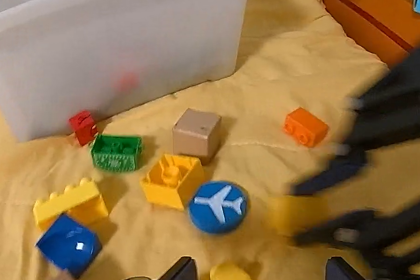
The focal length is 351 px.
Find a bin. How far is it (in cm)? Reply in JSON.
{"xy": [111, 41], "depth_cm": 24.3}
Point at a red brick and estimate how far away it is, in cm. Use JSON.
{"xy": [83, 127], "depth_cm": 26.5}
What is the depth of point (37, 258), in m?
0.197
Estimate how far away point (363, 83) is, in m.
0.346
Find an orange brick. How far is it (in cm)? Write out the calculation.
Position in the image: (306, 126)
Endpoints: (285, 116), (322, 140)
Span in pixels = sqrt((322 - 285)^2 + (140 - 116)^2) = 44 px
Physical span ≈ 3.7 cm
Distance = focal length * physical span / span in pixels = 351 * 3.7 / 44 = 29.5 cm
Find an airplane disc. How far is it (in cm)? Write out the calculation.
Position in the image: (217, 207)
Endpoints: (187, 207), (247, 207)
Span in pixels = 247 - 187 = 60 px
Physical span ≈ 4.0 cm
Distance = focal length * physical span / span in pixels = 351 * 4.0 / 60 = 23.4 cm
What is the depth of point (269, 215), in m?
0.238
